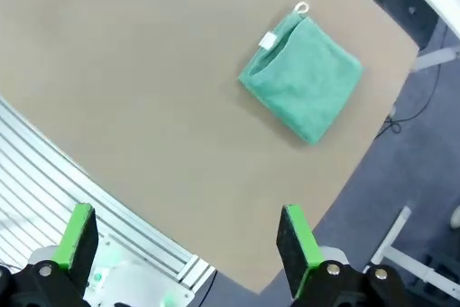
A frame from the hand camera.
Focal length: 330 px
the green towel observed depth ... 0.526 m.
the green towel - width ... 0.185 m.
